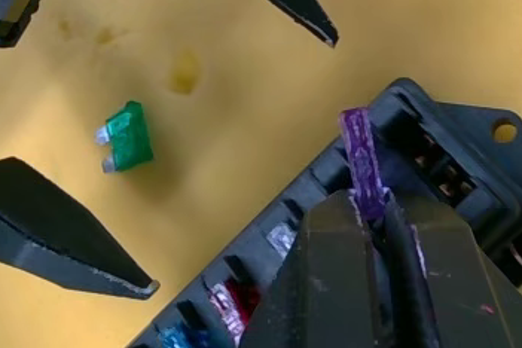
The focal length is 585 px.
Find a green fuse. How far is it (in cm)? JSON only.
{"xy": [122, 135], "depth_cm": 17.4}
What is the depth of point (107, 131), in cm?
17.6
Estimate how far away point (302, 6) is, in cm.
12.5
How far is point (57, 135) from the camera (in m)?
0.193
